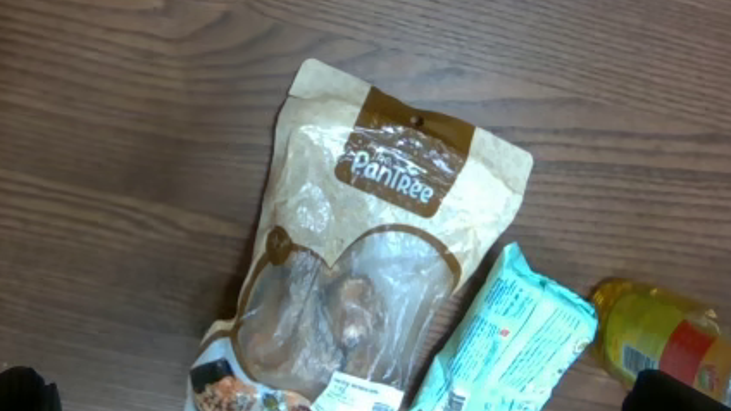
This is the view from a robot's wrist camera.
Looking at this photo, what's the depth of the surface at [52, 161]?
About 32.2 cm

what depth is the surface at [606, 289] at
About 37.8 cm

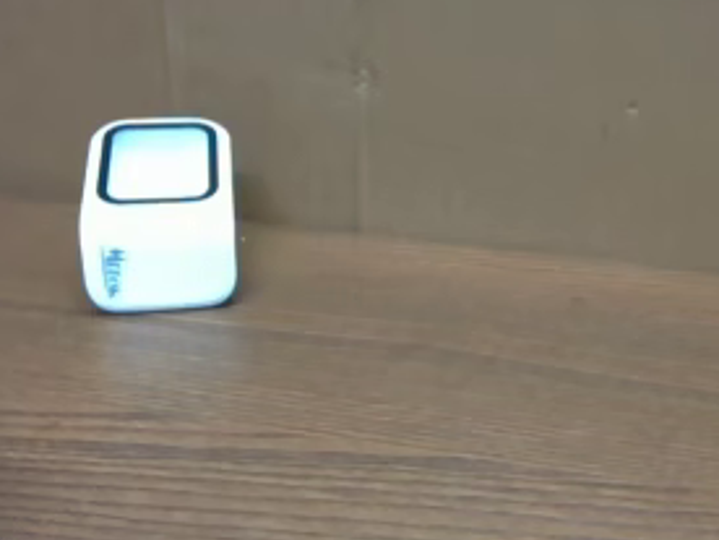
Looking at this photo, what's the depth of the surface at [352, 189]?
About 64.8 cm

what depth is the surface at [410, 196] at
About 63.7 cm

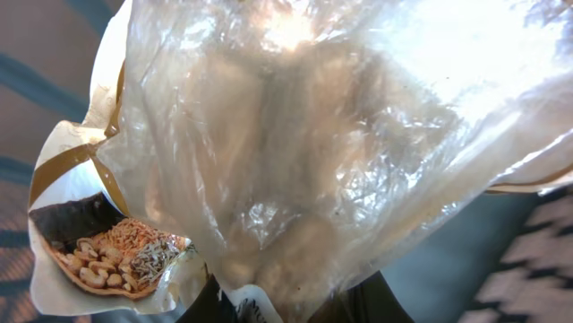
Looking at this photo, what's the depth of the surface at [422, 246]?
About 25.2 cm

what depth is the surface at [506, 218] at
About 24.7 cm

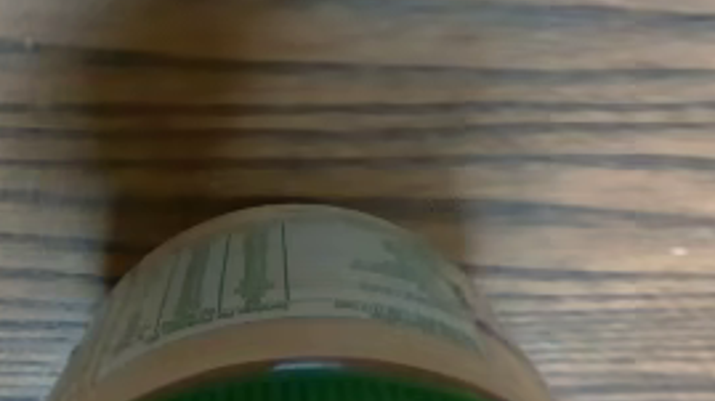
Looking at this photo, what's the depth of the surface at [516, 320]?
About 14.8 cm

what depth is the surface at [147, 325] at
About 9.3 cm

